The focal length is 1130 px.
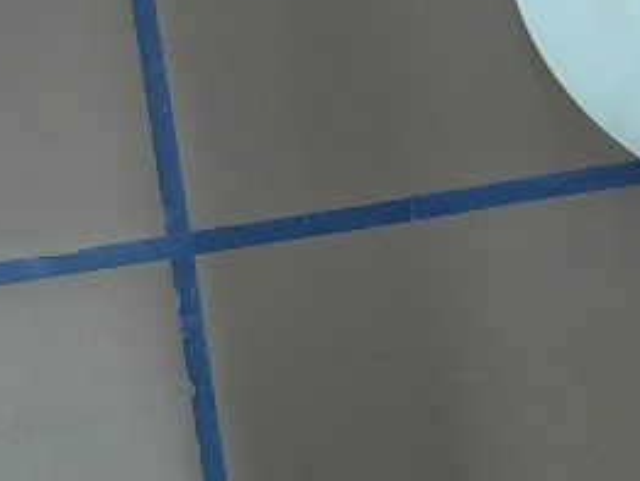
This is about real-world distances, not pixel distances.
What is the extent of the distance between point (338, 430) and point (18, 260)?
152 millimetres

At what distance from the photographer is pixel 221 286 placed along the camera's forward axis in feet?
1.552

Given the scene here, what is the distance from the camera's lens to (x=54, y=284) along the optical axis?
46.5cm

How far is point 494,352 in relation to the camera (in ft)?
1.605

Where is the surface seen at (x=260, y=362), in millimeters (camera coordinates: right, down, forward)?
(-25, 51, 478)

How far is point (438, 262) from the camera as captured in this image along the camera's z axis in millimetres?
483

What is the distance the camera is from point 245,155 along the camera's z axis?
1.541 feet

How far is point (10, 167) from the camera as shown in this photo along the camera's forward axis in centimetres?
45.8

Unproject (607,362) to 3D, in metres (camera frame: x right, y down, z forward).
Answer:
(0.118, 0.050, 0.495)

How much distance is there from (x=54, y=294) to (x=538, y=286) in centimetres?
20.2

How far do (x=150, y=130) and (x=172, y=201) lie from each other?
3.1 cm

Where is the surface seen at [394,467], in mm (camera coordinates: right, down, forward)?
(30, 95, 488)

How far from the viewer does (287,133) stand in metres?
0.471

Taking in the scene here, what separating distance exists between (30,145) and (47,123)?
12mm

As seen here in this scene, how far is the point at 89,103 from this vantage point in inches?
18.10

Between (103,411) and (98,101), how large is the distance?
13.0 cm

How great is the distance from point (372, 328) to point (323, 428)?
0.047m

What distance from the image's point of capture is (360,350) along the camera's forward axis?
0.482 meters
